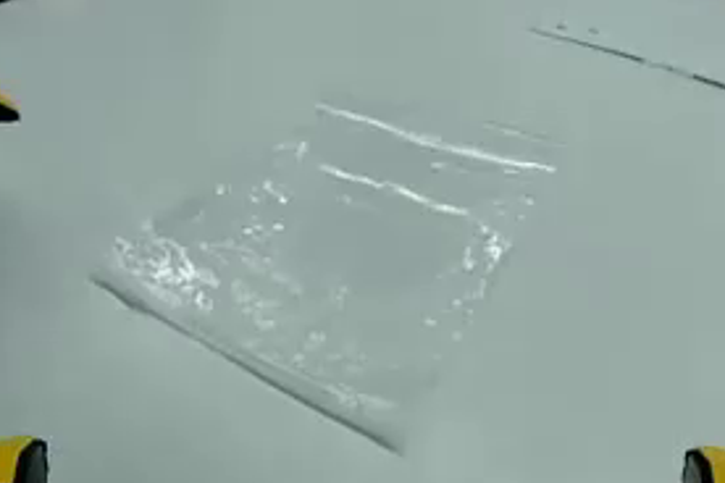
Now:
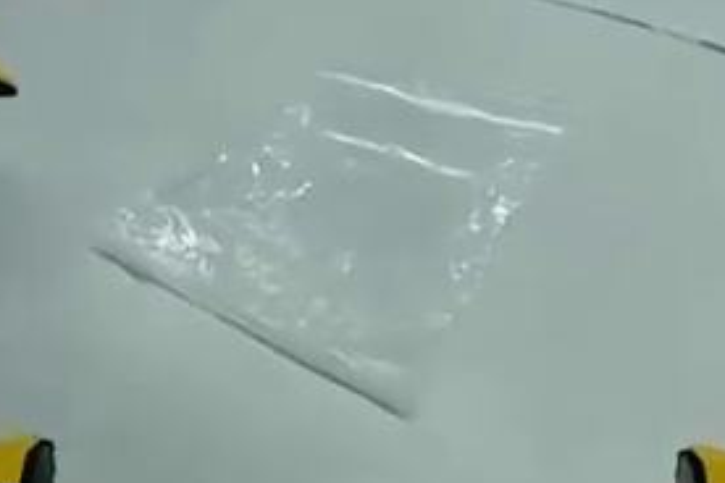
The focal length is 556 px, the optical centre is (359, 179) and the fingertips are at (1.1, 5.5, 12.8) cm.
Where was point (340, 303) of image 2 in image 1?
[337, 339]
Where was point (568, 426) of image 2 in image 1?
[560, 461]
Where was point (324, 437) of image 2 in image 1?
[319, 471]
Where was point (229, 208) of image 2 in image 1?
[227, 242]
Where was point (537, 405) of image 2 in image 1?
[529, 441]
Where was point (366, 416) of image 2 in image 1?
[361, 450]
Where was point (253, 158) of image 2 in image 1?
[251, 192]
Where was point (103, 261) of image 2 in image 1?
[101, 291]
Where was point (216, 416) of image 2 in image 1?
[212, 448]
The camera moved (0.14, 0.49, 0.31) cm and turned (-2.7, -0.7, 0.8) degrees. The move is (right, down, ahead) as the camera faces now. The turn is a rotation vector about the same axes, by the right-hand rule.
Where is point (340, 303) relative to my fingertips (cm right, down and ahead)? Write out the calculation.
Same point in image 1: (337, 339)
Lens distortion: small
Corrected for the turn = (337, 339) rotated by (2.7, 0.7, -0.8) degrees = (346, 311)
Disparity in y = 311 - 303 = 8 px, too small to triangulate
Depth by eye: about 22.0 cm
Right of the camera = (x - centre x) * depth / focal length = (340 - 359) * 22.0 / 556 = -0.8 cm
Down from the camera = (y - centre y) * depth / focal length = (303 - 179) * 22.0 / 556 = 4.9 cm
From the fingertips = (right, down, depth) - fingertips = (-0.8, 4.9, 22.0) - (1.1, 5.5, 12.8) = (-1.9, -0.6, 9.2) cm
Would the fingertips close on that exact spot? no
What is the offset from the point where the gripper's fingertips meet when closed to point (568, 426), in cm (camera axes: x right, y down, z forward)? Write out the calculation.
Same point in image 1: (560, 461)
Lens distortion: too large to triangulate
Depth by eye: about 16.9 cm
Right of the camera: about 7.2 cm
Down from the camera: about 8.6 cm
From the fingertips = (right, down, depth) - fingertips = (7.2, 8.6, 16.9) - (1.1, 5.5, 12.8) = (6.1, 3.1, 4.1) cm
Would the fingertips close on that exact spot? no
